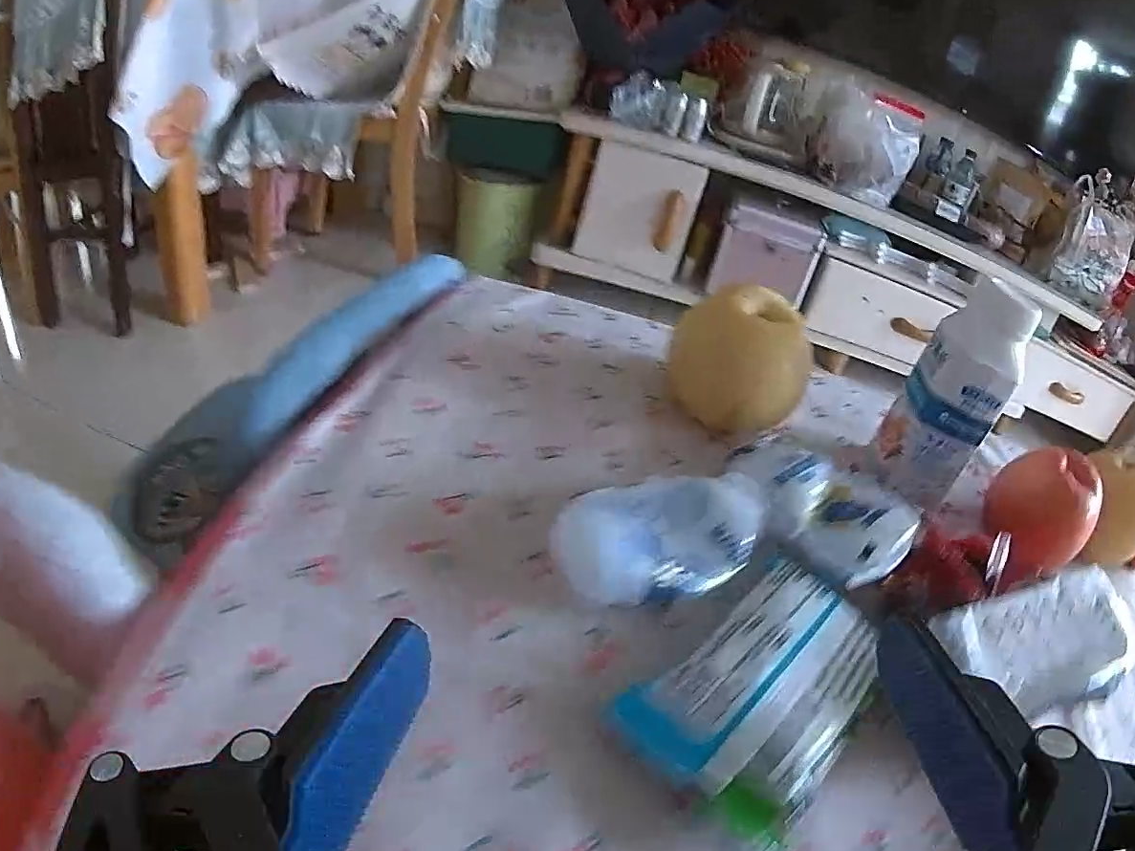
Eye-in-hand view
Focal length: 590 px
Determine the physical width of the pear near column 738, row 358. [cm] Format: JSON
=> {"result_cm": 7.6}
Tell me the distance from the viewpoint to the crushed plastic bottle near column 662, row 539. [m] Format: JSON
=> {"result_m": 0.222}
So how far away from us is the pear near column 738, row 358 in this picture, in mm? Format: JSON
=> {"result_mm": 286}
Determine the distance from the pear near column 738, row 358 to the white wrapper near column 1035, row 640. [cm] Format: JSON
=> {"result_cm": 19.1}
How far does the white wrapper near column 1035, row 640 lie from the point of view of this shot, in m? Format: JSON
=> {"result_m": 0.194}
